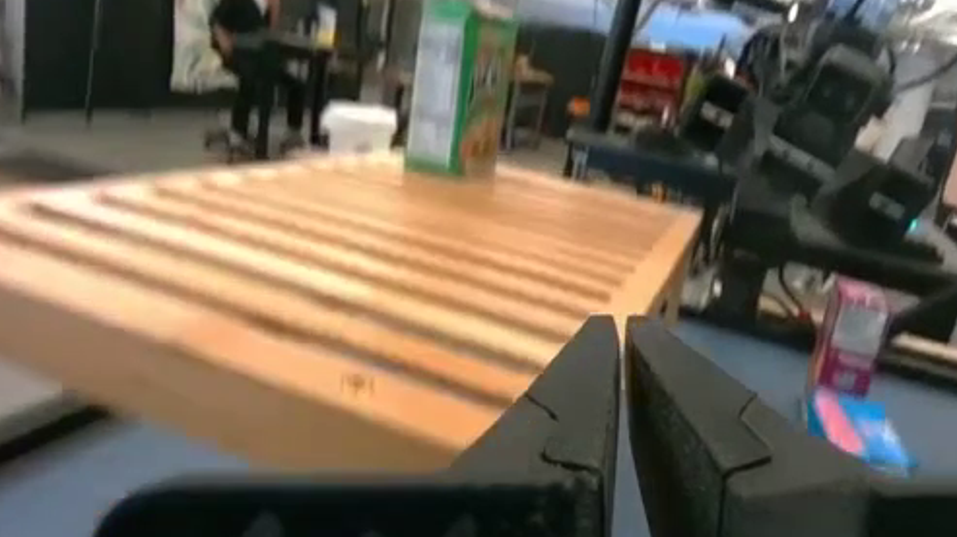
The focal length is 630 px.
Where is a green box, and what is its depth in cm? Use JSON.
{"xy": [466, 45], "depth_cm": 43.6}
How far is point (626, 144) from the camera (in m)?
1.22
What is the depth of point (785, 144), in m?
0.48
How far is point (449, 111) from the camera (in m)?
0.45
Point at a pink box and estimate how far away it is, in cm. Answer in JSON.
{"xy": [855, 320], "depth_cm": 51.1}
